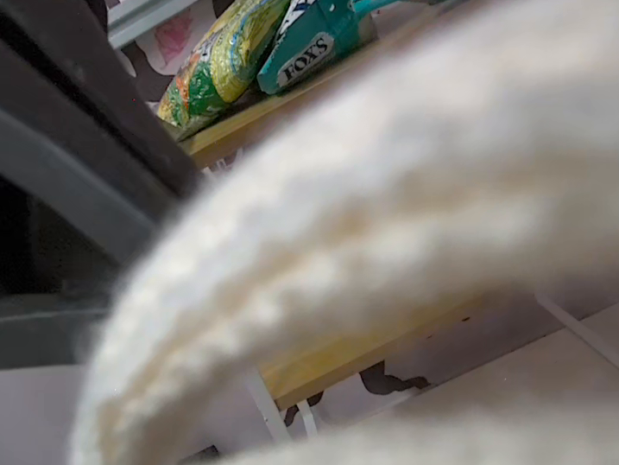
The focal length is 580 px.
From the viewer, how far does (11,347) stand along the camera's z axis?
98mm

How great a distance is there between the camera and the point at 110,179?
0.283 feet

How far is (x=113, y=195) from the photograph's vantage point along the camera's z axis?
85mm

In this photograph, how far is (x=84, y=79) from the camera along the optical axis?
0.103 metres

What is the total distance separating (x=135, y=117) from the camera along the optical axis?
0.102 m
